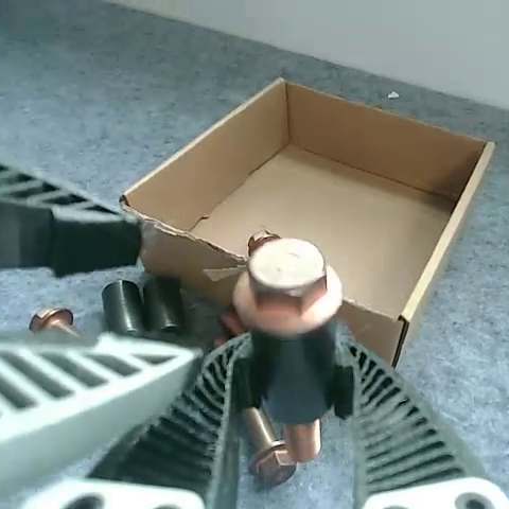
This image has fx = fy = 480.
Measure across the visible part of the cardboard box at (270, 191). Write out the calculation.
Actual span ≈ 15.3 cm
Edges: (171, 157), (447, 254)
Span in the image = sqrt((447 - 171)^2 + (254 - 157)^2) = 293 px
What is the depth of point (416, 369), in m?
0.234
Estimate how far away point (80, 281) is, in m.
0.263
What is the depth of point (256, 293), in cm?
8.6
